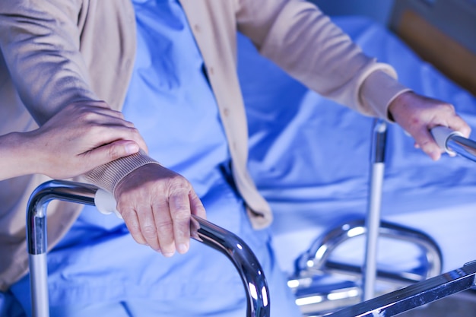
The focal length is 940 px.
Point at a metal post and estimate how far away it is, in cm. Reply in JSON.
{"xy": [374, 207], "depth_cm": 158.9}
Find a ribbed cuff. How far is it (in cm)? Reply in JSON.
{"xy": [117, 170], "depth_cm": 107.8}
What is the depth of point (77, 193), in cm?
113.4
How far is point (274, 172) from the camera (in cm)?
195.0
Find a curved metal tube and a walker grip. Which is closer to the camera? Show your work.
Curved metal tube: at (360, 229), depth ~ 174.0 cm
Walker grip: at (444, 137), depth ~ 129.8 cm
Comparison: 129.8 < 174.0
Closer to the camera: walker grip
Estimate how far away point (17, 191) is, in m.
1.360
